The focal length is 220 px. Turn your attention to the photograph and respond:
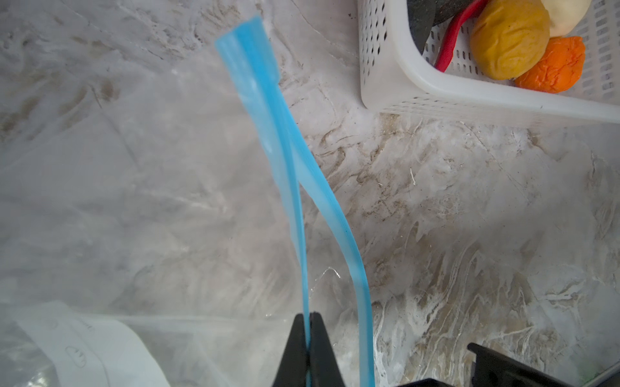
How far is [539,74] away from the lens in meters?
0.256

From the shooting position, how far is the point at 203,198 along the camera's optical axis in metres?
0.190

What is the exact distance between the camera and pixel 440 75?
0.133m

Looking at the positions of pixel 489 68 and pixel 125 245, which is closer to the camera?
pixel 125 245

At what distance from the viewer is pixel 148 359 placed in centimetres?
17.3

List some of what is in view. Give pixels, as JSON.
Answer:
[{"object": "zipper", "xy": [268, 134]}]

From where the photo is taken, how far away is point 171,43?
191mm

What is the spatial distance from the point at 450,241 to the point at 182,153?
299mm

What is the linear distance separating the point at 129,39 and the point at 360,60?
8.23 inches

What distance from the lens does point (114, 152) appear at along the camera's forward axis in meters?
0.175

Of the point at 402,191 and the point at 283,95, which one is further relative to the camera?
the point at 402,191

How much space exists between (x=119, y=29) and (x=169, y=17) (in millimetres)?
40

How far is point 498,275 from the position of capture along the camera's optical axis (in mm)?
276

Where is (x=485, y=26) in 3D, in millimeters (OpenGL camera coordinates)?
(196, 181, -238)

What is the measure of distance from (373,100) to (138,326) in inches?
10.76

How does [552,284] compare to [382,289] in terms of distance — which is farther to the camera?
[552,284]

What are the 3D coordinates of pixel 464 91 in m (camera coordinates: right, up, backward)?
(0.100, 0.066, -0.137)

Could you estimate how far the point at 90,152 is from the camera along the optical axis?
17.1 centimetres
